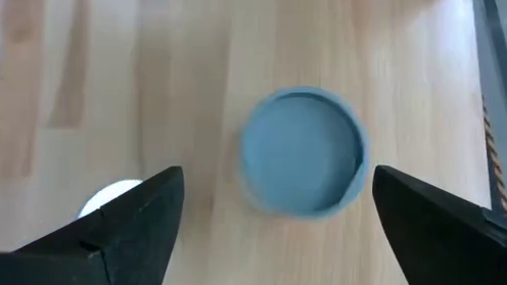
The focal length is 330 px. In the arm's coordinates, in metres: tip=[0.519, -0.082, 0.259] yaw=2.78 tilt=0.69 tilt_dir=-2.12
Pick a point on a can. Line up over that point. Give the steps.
Can: at (303, 167)
Spot straight below the gripper: (263, 201)
Offset right in the picture ≈ 0.020 m
Offset up in the picture ≈ 0.017 m
Picture right, in the arm's axes = (cos(yaw), sin(yaw)) = (cos(2.78), sin(2.78)) = (-0.935, 0.354)
Picture up, in the arm's axes = (-sin(yaw), cos(yaw)) = (-0.354, -0.935)
Move = offset right · picture right + offset up · picture up = 0.020 · (-0.935, 0.354) + 0.017 · (-0.354, -0.935) = (-0.025, -0.009) m
Target = tip + move = (0.519, -0.082) + (-0.025, -0.009) = (0.494, -0.091) m
Length of the move = √((-0.025)² + (-0.009)²) = 0.027 m
Lined up already (within 0.02 m)? 0.027 ≥ 0.02, so no
